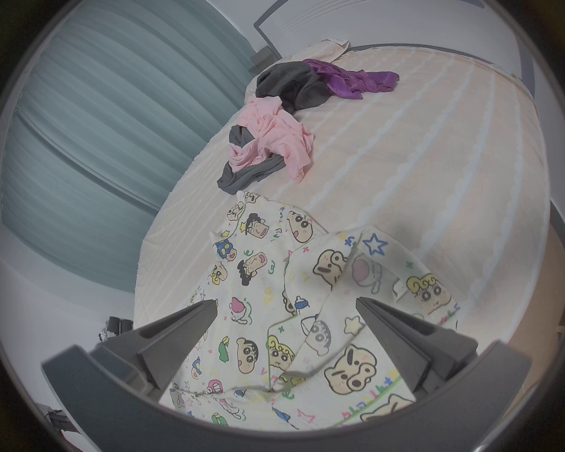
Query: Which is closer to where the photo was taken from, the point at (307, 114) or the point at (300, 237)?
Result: the point at (300, 237)
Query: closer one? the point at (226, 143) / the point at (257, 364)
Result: the point at (257, 364)
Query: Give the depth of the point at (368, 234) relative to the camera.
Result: 15.2 cm
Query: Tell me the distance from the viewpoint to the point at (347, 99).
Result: 29.6 cm
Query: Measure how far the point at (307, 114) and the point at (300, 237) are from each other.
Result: 36.5 cm
